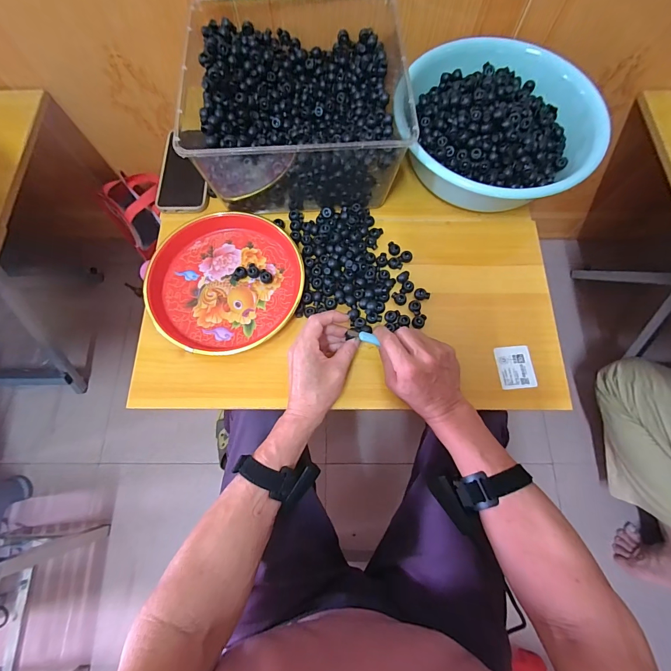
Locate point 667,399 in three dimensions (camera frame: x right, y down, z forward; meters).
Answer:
(0.628, 0.121, 0.645)

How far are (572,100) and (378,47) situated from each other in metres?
0.291

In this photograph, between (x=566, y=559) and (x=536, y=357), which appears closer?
(x=566, y=559)

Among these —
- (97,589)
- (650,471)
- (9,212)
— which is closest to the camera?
(9,212)

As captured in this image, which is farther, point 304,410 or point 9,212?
point 9,212

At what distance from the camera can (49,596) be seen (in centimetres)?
74.1

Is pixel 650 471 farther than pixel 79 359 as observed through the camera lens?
No

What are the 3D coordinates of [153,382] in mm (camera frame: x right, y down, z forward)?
(-244, 63, 458)

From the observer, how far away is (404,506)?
1.631 feet

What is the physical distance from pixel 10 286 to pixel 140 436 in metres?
0.459

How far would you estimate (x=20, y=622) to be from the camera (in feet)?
2.215

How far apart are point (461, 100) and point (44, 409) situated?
1149 millimetres

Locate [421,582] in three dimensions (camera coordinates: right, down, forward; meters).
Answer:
(0.113, 0.323, 0.446)

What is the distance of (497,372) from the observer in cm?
46.8

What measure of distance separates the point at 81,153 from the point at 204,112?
52.0 cm

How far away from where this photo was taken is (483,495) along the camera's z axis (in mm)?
365

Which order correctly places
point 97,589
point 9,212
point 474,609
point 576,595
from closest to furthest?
point 576,595 < point 474,609 < point 9,212 < point 97,589

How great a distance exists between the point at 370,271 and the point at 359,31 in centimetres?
35.8

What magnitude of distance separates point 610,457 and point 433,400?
65.4cm

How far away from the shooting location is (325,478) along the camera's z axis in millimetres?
856

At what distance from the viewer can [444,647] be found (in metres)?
0.345

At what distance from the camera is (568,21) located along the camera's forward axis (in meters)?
0.498

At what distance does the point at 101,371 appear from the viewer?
944 mm
